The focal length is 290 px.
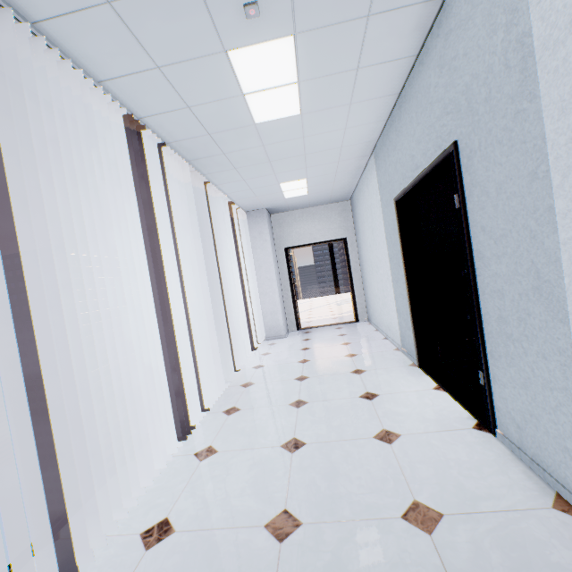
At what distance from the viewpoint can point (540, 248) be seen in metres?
1.42

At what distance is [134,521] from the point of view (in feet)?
5.88

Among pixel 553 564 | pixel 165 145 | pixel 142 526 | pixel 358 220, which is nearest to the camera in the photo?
pixel 553 564

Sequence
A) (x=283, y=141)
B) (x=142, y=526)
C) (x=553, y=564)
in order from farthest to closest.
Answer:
1. (x=283, y=141)
2. (x=142, y=526)
3. (x=553, y=564)

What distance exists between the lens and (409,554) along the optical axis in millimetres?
1331

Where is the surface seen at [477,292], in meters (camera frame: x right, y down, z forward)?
(1.36, 0.05, 2.02)

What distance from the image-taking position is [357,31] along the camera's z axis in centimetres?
203

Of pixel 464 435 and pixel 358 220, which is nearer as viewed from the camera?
pixel 464 435

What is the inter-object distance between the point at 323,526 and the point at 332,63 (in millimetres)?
3184

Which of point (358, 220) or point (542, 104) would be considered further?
point (358, 220)

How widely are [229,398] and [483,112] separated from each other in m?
3.57

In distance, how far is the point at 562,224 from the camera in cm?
127

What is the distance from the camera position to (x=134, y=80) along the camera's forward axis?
84.9 inches

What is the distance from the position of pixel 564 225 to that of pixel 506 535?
4.79 ft

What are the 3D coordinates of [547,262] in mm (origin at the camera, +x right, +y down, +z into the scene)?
(1267, -115, 1386)

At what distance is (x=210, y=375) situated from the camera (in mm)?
4547

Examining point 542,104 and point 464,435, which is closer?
point 542,104

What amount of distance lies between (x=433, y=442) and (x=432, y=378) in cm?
122

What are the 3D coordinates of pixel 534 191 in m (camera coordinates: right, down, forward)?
(1.21, -0.46, 1.40)

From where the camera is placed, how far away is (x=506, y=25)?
4.64ft

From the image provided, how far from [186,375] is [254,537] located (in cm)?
242

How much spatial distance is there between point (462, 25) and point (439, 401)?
2848 millimetres

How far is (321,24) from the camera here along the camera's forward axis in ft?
6.30
